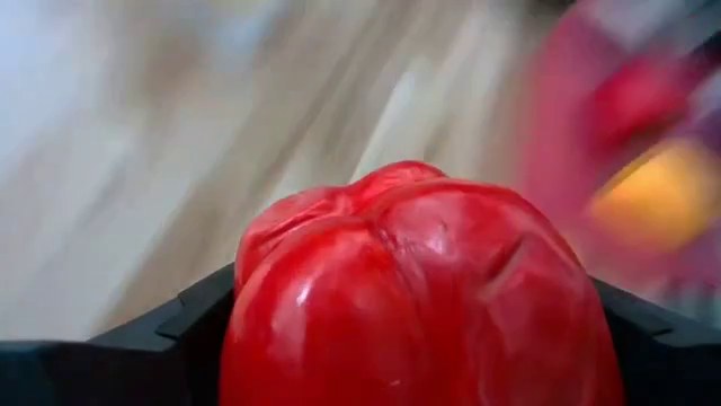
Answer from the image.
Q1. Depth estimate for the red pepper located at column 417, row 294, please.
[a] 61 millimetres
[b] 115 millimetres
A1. a

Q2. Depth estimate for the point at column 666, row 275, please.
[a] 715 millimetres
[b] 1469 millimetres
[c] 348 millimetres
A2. c

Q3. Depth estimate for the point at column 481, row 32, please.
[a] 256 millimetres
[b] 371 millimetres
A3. b

